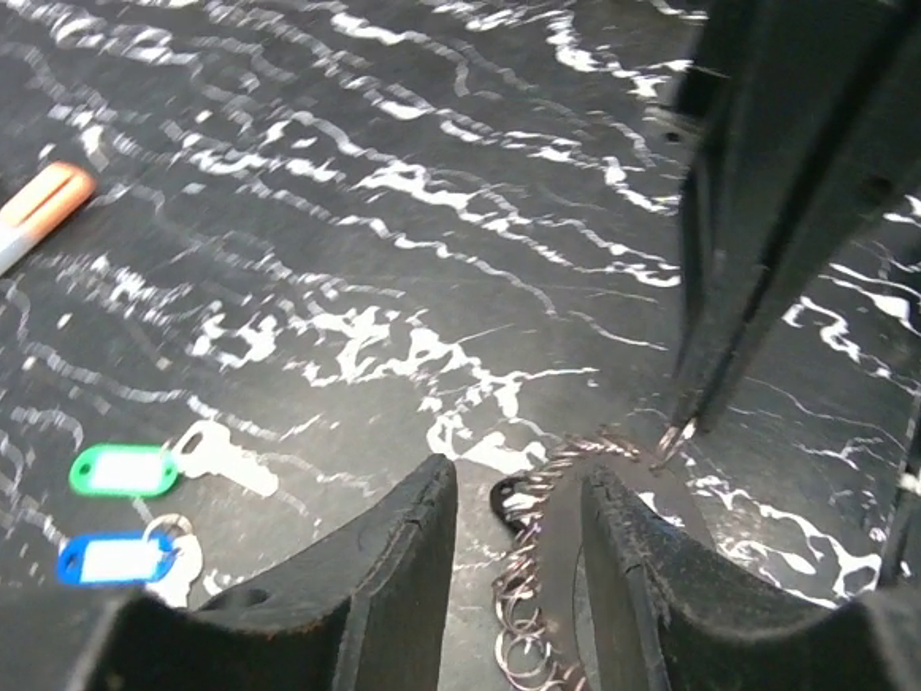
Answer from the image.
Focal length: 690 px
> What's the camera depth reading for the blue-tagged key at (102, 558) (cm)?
29.0
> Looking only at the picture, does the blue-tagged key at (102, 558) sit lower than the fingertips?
Yes.
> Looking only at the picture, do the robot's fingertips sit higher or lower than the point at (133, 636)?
Higher.
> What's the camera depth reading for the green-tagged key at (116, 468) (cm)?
30.9
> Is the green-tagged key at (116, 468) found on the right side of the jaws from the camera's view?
No.
